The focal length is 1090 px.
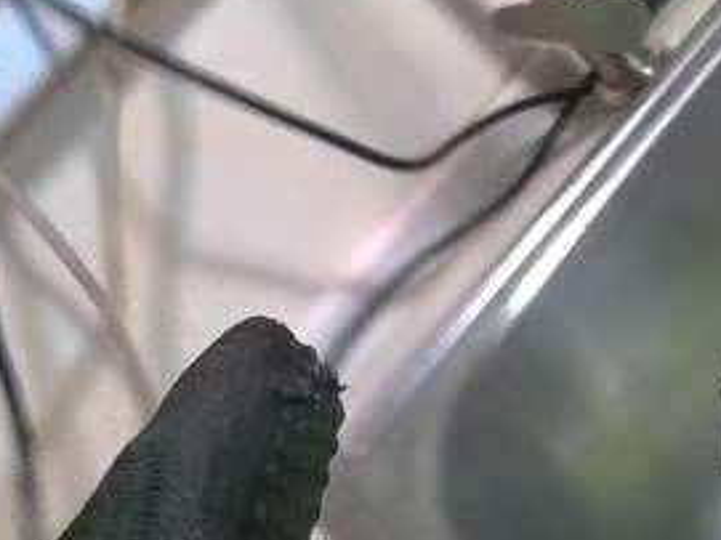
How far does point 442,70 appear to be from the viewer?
572mm

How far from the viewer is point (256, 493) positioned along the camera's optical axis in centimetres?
7.7

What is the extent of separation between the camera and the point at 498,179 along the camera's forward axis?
1.836 feet

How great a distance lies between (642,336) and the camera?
1.585 feet

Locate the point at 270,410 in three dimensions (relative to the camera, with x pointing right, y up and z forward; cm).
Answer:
(-0.7, -1.1, 8.6)

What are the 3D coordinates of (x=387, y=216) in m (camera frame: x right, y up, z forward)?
(0.015, 0.026, 0.570)

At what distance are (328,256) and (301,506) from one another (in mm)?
480

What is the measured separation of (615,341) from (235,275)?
19.6 cm

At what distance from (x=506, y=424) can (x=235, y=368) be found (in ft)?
1.213

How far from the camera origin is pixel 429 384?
0.473 metres

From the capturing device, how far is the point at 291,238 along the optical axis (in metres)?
0.560

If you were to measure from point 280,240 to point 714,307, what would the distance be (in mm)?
219

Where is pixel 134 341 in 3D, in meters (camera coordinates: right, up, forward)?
(-0.109, -0.037, 0.536)

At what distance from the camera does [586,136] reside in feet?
1.767

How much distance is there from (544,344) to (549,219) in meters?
0.063

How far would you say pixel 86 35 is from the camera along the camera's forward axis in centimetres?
50.0

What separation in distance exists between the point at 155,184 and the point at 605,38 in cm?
22.8

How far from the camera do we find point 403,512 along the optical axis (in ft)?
1.351
